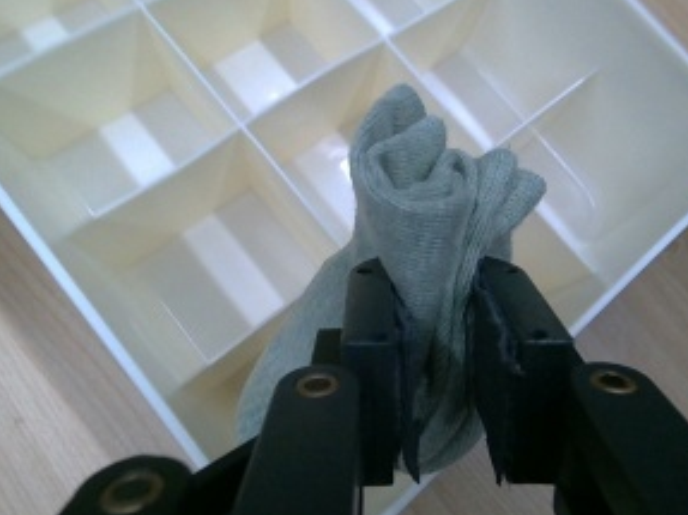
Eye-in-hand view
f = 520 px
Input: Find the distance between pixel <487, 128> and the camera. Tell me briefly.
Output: From the lens, pixel <487, 128> is about 23.5 centimetres away.
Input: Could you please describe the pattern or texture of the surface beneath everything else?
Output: The surface has a light brown wood-grain pattern.
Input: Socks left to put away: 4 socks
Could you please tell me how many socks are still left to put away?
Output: There are 4 socks left to put away.
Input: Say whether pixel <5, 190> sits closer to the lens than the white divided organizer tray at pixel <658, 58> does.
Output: Yes.
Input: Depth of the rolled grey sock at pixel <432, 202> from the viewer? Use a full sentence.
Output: The estimated depth of the rolled grey sock at pixel <432, 202> from the camera is 8.6 centimetres.
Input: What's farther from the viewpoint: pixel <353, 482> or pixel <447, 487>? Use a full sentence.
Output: As for pixel <353, 482> and pixel <447, 487>, the farther away is pixel <447, 487>.
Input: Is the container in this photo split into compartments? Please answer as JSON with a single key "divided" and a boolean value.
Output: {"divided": true}
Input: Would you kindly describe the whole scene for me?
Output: A black two-fingered gripper is holding a bunched-up grey knitted item that looks like a rolled sock. Beneath it is a white organizer divided into compartments, resting on a light wood-grain surface. The compartments in view look empty.
